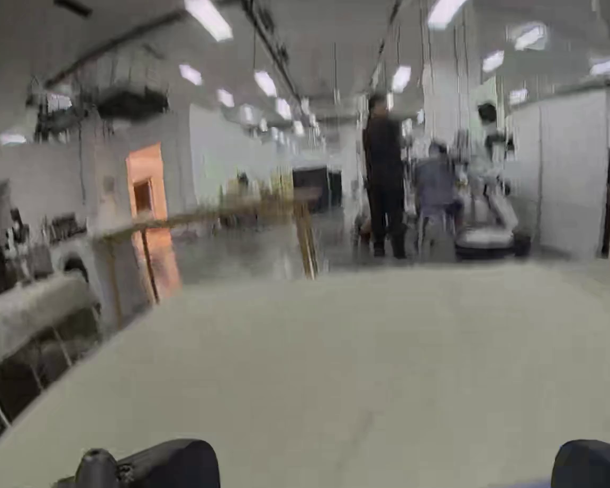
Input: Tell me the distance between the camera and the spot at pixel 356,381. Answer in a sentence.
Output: The estimated depth of the spot at pixel 356,381 from the camera is 48cm.
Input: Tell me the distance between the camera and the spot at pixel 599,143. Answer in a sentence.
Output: The estimated depth of the spot at pixel 599,143 from the camera is 179cm.
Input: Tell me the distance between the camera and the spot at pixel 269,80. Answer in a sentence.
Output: The estimated depth of the spot at pixel 269,80 from the camera is 701cm.
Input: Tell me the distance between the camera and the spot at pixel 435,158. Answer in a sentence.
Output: The estimated depth of the spot at pixel 435,158 from the camera is 277cm.
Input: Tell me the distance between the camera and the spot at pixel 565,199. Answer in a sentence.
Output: The estimated depth of the spot at pixel 565,199 from the camera is 235cm.
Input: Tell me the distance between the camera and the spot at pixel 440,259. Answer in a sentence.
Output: The estimated depth of the spot at pixel 440,259 from the camera is 290cm.
